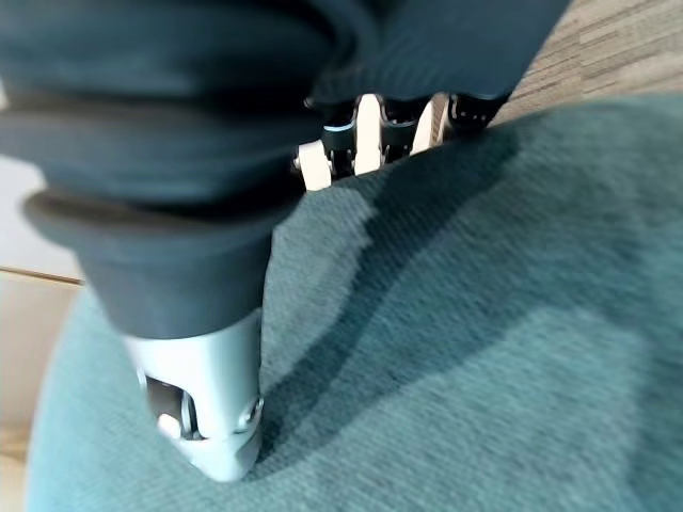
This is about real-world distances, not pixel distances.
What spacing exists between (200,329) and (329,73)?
57mm

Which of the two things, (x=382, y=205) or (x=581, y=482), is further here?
(x=382, y=205)

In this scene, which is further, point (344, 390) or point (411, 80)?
point (344, 390)

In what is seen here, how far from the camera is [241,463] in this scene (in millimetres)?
97

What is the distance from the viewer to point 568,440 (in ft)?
0.233

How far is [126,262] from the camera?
0.204ft

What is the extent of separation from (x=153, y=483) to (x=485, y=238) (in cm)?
14.4

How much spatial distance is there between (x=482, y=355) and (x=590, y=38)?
3.161 feet

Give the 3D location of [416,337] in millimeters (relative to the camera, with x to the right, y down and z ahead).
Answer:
(25, 18, 92)

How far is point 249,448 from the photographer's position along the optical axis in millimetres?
96

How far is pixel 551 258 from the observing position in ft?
0.280

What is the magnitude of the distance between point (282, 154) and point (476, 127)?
7.9 centimetres

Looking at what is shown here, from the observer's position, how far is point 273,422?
10.4 cm

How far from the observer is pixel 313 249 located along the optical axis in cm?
12.0

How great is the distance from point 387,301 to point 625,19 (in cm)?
97.6

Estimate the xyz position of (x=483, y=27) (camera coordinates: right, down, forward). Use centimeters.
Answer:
(2.7, -4.2, 5.8)

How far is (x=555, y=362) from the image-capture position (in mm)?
77

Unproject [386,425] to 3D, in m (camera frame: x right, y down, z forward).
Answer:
(0.016, 0.040, 0.089)

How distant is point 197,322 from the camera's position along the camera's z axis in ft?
0.230

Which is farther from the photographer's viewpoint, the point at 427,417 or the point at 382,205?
the point at 382,205

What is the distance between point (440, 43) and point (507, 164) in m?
0.053
